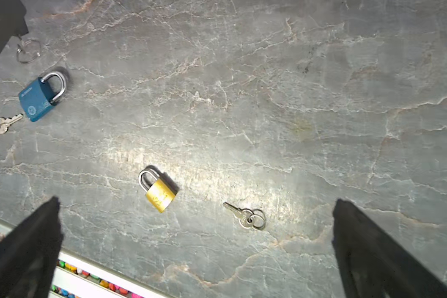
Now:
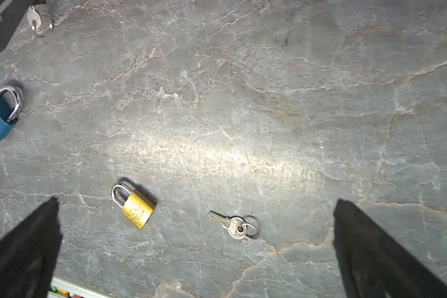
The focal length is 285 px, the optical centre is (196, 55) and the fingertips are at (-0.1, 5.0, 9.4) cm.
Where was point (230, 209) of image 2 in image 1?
[242, 202]
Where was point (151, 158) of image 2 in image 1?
[178, 151]
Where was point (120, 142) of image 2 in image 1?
[153, 133]
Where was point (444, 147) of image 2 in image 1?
[420, 168]
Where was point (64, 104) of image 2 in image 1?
[106, 94]
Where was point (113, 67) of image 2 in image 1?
[156, 69]
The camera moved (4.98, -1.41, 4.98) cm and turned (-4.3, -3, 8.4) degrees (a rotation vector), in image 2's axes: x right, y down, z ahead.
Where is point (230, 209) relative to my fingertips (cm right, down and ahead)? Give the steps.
Same point in image 1: (242, 202)
Lens distortion: small
Corrected for the turn = (242, 202) rotated by (4.3, 3, -8.4) degrees = (275, 168)
Parallax in x = 275 - 230 = 45 px
Pixels from centre = 275 - 196 = 79 px
Depth = (focal length · move right - pixels from centre · move ahead) / parallax = (285 · 4.98 - 79 · 4.98) / 45 = (1419.3 - 393.42) / 45 = 1025.88 / 45 = 22.8 cm
Right of the camera ≈ 2.7 cm
Down from the camera ≈ 11.5 cm
From the fingertips = (right, down, depth) - fingertips = (2.7, 11.5, 22.8) - (-0.1, 5.0, 9.4) = (2.8, 6.5, 13.4) cm
Would closing now pinch that exact spot? no
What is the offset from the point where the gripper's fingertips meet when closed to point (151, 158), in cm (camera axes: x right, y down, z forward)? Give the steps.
Same point in image 1: (178, 151)
Lens distortion: small
Corrected for the turn = (178, 151) rotated by (4.3, 3, -8.4) degrees = (205, 128)
Parallax in x = 205 - 151 = 54 px
Pixels from centre = 205 - 196 = 9 px
Depth = (focal length · move right - pixels from centre · move ahead) / parallax = (285 · 4.98 - 9 · 4.98) / 54 = (1419.3 - 44.82) / 54 = 1374.48 / 54 = 25.5 cm
Right of the camera ≈ -4.1 cm
Down from the camera ≈ 8.7 cm
From the fingertips = (right, down, depth) - fingertips = (-4.1, 8.7, 25.5) - (-0.1, 5.0, 9.4) = (-4.0, 3.7, 16.1) cm
Would closing now pinch that exact spot? no
